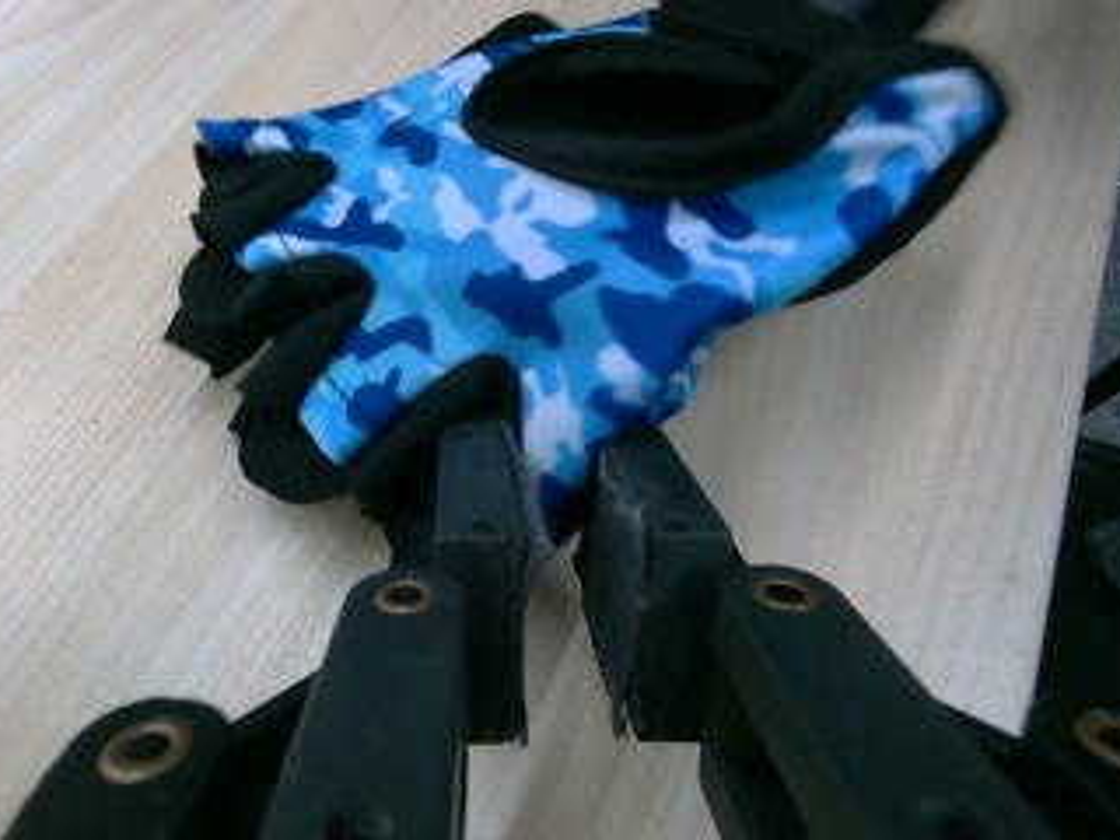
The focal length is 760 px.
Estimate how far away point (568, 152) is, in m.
0.10
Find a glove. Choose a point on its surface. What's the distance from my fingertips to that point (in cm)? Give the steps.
Where the fingertips would meet: pixel (551, 470), depth ≈ 11.4 cm
Glove: pixel (495, 236), depth ≈ 9.7 cm
Forward = object depth - fingertip depth = 9.7 - 11.4 = -1.7 cm
Right of the fingertips ≈ -0.9 cm
Down from the fingertips ≈ -3.1 cm
Total distance = sqrt(forward^2 + right^2 + down^2) = sqrt((-1.7)^2 + (-0.9)^2 + (-3.1)^2) = 3.6 cm
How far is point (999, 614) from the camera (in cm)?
11.4
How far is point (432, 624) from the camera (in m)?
0.06
